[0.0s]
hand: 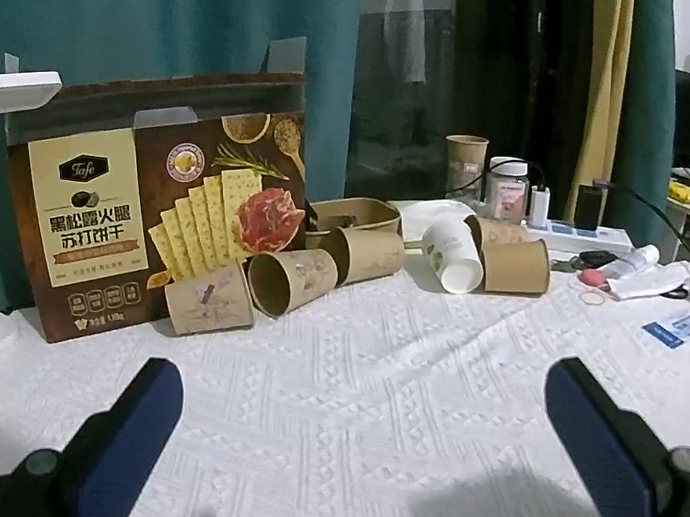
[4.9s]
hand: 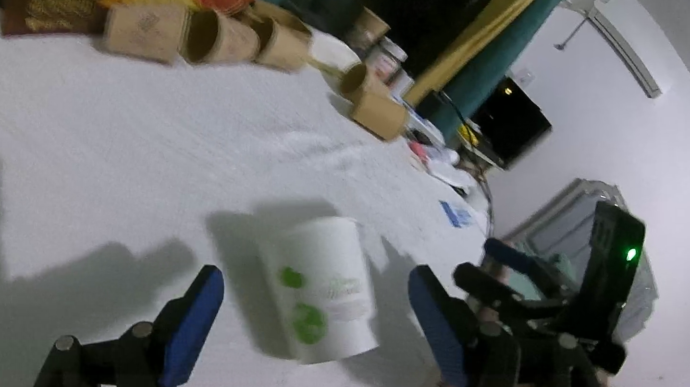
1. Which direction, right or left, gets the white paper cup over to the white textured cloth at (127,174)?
Left
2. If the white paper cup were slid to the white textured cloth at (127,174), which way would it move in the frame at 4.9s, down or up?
Up
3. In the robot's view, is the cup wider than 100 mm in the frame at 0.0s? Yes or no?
No
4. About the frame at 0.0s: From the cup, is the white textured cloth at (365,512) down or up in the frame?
Down
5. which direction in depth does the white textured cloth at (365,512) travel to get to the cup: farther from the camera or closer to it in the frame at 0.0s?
Farther
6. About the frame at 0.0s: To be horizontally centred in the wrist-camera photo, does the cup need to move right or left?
Left
